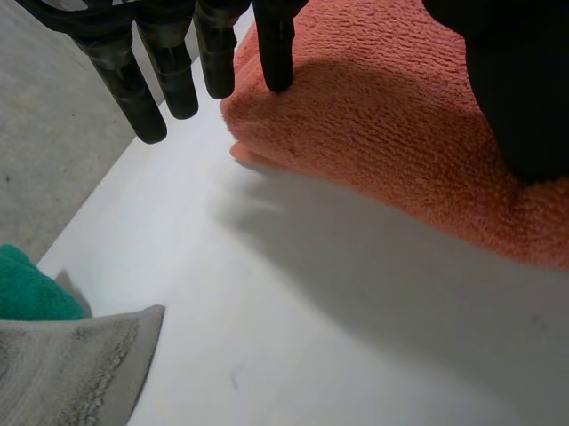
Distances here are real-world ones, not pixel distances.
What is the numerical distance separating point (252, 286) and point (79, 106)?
507 millimetres

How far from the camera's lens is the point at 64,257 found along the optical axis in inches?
17.30

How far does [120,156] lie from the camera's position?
575 millimetres

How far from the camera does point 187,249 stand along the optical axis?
235 millimetres

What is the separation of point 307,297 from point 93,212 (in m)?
0.425

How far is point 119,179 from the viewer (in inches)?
18.83

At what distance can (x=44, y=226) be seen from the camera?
0.540 m

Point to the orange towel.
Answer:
(391, 115)

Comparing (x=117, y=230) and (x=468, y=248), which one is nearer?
(x=468, y=248)

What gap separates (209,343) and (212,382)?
0.020 m

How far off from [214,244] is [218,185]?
0.059 m

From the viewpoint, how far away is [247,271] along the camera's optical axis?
0.182 meters

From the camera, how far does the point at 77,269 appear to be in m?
0.372

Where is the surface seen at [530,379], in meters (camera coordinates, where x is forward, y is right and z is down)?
(0.095, 0.067, 0.045)

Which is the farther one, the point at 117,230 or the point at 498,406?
the point at 117,230

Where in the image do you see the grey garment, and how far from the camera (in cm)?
(76, 373), 19.3 cm

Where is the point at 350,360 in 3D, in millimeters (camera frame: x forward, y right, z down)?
(121, 23, 51)

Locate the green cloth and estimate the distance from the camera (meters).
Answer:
(28, 288), 0.270 meters

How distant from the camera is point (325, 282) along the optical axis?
0.146 metres

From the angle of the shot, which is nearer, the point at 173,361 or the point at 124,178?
the point at 173,361
